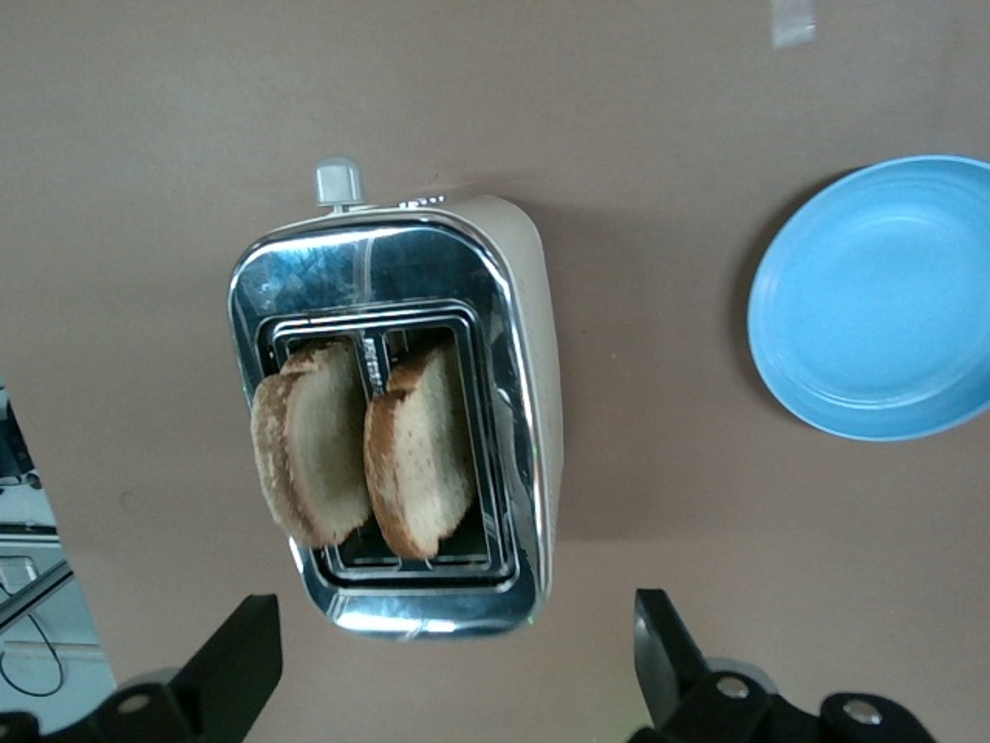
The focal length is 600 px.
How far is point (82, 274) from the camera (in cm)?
50.9
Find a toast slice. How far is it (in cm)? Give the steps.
Location: (421, 479)
Endpoints: (403, 360), (432, 556)
Apparent size = sqrt((432 - 403)**2 + (556 - 360)**2) = 198 px
Real size ~ 9.6 cm
Depth = focal length * real size / apparent size = 600 * 9.6 / 198 = 29.1 cm
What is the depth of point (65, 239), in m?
0.500
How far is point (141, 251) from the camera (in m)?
0.495
